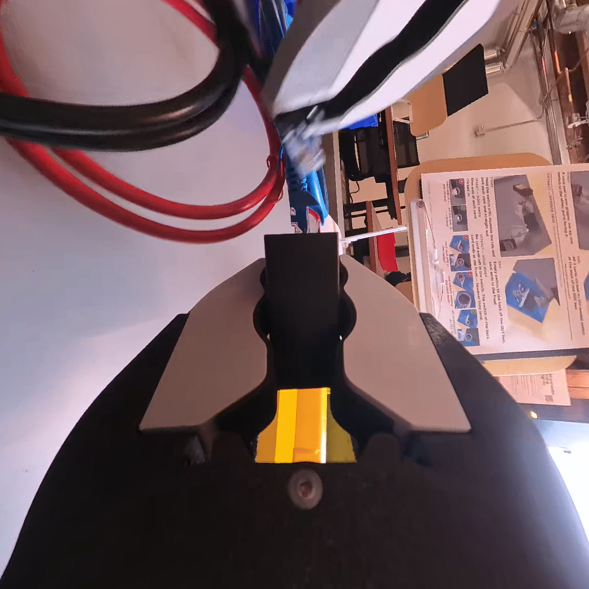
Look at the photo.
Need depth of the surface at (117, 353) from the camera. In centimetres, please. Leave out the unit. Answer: 14.5
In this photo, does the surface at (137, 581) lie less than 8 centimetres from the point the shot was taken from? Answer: yes
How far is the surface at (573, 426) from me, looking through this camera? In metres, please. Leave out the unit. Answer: 0.470
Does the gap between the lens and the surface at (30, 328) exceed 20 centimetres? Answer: no
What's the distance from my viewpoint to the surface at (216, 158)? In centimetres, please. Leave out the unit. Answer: 22.8
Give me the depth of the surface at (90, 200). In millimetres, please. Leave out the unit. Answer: 100
